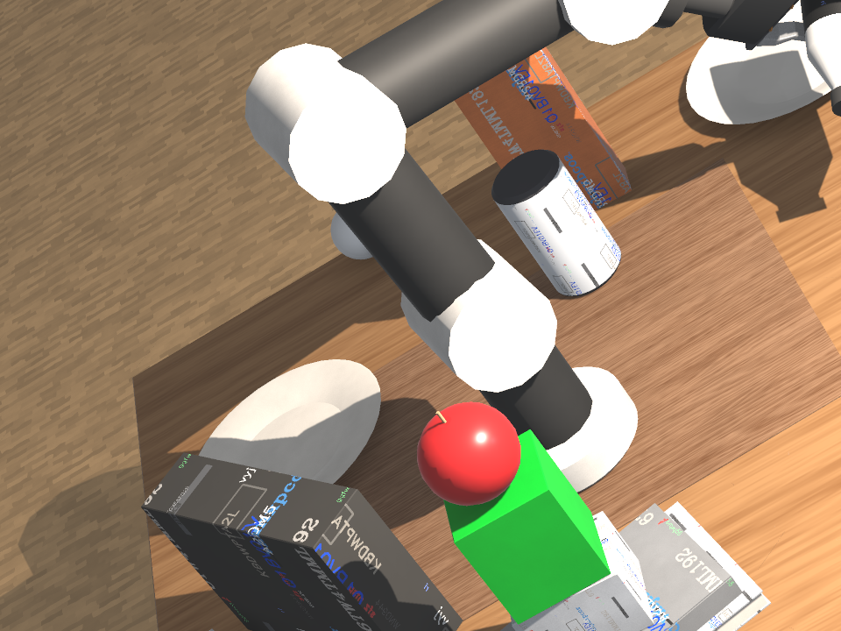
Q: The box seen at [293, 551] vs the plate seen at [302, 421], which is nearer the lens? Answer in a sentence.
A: Comparing how far the box seen at [293, 551] and the plate seen at [302, 421] are from the camera, the nearer is the box.
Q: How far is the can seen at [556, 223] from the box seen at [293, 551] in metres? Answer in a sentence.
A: Taking depth into account, the can seen at [556, 223] and the box seen at [293, 551] are 0.42 m apart.
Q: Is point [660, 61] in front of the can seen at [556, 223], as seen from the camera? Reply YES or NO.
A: NO
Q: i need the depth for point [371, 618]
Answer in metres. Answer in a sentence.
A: The camera depth at point [371, 618] is 2.01 m.
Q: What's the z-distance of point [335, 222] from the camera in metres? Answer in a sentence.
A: The range from the camera to point [335, 222] is 2.50 m.
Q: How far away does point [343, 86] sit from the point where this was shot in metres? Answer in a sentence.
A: Relative to the camera, point [343, 86] sits at a depth of 1.89 m.
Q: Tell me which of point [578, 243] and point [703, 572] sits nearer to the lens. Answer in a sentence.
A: Between point [578, 243] and point [703, 572], the one closer to the camera is point [703, 572].
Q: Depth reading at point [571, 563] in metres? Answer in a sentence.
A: The camera sees point [571, 563] at a depth of 1.87 m.
